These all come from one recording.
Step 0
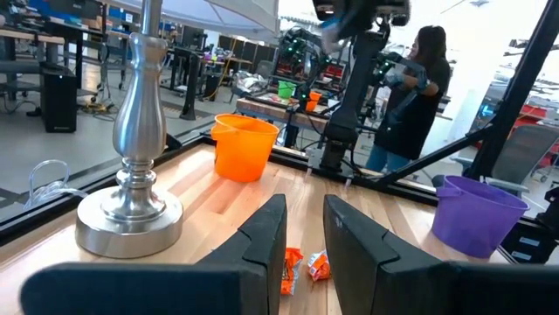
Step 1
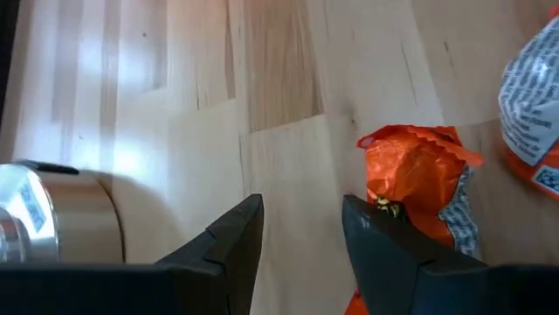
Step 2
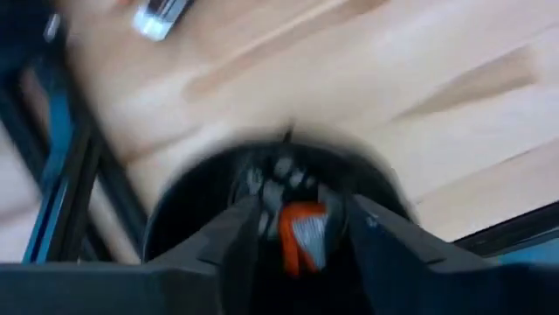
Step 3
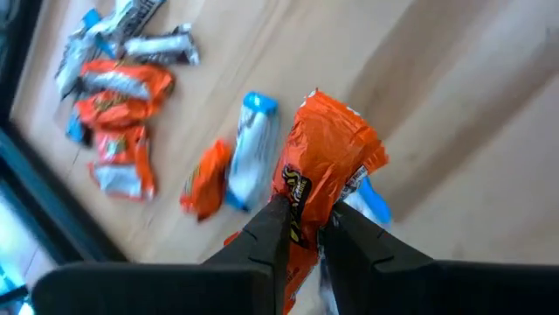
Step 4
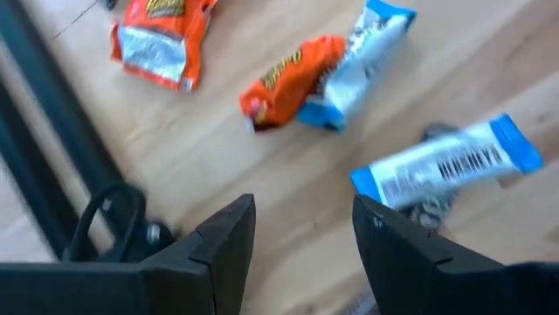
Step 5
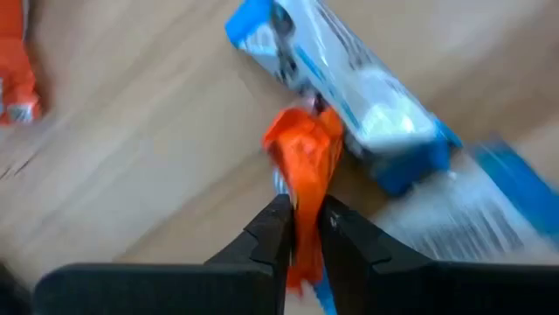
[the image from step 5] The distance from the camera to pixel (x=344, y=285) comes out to 76 mm.
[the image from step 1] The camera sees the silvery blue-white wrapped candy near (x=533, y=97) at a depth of 71 mm.
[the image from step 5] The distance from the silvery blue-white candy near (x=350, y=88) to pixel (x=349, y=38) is 16 mm.
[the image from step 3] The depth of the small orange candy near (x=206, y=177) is 213 mm.
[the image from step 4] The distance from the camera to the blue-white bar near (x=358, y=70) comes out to 173 mm.
